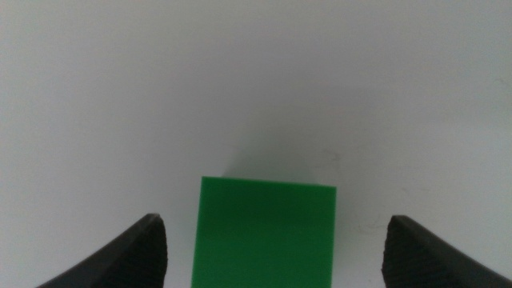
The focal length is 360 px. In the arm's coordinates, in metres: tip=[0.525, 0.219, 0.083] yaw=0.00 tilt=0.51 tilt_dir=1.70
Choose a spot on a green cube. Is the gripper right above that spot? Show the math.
Green cube: pixel (266, 232)
Spot straight below the gripper: (277, 233)
Error right in the picture ≈ -0.004 m
Error up in the picture ≈ 0.000 m
Picture right, in the arm's axes = (cos(yaw), sin(yaw)) = (cos(0.00), sin(0.00)) = (1.000, 0.000)
Picture up, in the arm's axes = (-sin(yaw), cos(yaw)) = (0.000, 1.000)
Move = error right * picture right + error up * picture up = -0.004 * (1.000, 0.000) + 0.000 * (0.000, 1.000) = (-0.004, 0.000) m
Target = tip + move = (0.525, 0.219) + (-0.004, 0.000) = (0.521, 0.219) m
Length of the move = sqrt((-0.004)^2 + 0.000^2) = 0.004 m
Lined up (within 0.02 m)? 0.004 < 0.02, so yes
